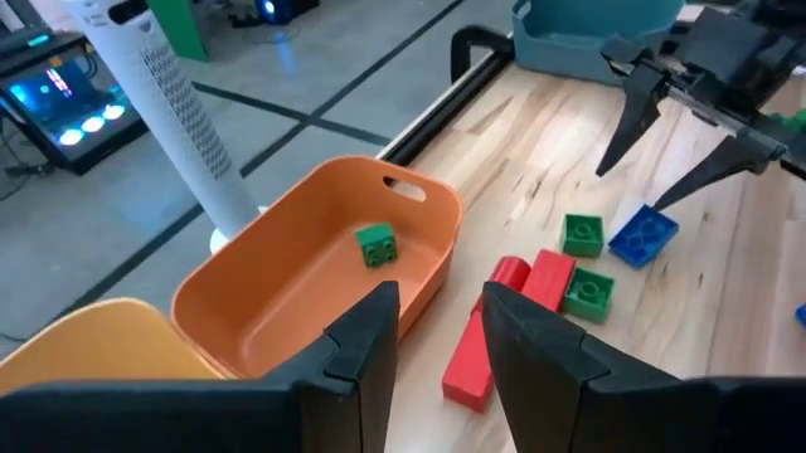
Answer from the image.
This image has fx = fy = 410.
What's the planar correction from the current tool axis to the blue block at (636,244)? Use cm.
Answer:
Right by 18.9cm and down by 7.7cm
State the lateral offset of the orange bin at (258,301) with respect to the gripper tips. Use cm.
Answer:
Left by 13.8cm
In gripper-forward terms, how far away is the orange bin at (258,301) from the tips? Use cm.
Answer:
21.1cm
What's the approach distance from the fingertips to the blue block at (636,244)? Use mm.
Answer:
232mm
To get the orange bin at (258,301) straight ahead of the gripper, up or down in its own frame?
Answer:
Down
